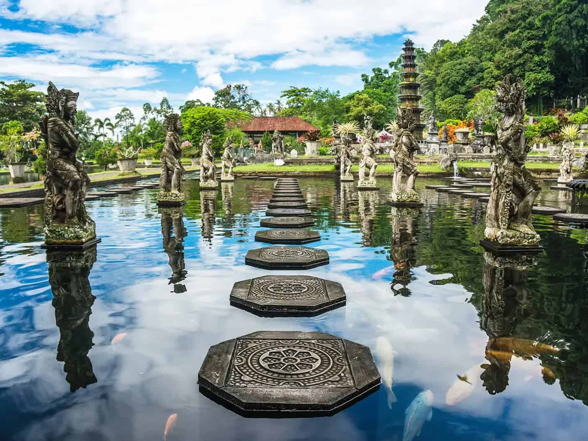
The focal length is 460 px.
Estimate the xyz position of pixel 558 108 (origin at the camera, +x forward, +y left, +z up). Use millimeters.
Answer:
(50972, -29396, 12450)

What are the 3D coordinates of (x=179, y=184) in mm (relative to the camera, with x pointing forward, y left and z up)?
(13608, 3419, 1072)

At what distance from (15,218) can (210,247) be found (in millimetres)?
6247

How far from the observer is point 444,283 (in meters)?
5.73

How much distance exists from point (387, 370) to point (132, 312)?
8.84 ft

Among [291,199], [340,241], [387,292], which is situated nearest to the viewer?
[387,292]

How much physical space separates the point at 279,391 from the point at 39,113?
52.9 metres

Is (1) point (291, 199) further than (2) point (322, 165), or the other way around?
(2) point (322, 165)

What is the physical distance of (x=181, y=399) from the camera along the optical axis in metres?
3.13

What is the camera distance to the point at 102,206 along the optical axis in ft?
44.6

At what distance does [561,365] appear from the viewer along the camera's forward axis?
3536 millimetres

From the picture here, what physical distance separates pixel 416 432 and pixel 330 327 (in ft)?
5.36

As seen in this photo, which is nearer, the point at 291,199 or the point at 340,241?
the point at 340,241

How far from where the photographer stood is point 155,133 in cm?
6076

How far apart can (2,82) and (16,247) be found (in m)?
47.6

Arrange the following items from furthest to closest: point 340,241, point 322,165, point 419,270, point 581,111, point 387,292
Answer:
point 581,111
point 322,165
point 340,241
point 419,270
point 387,292

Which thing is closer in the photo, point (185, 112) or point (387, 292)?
point (387, 292)

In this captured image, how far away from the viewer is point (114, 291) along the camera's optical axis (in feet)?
17.7

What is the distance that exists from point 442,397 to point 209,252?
504 cm

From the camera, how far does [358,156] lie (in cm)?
3436

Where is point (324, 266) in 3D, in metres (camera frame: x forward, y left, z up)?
(6.55, -0.44, -0.66)

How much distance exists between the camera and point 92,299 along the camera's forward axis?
16.8 feet

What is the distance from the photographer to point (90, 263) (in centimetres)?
674
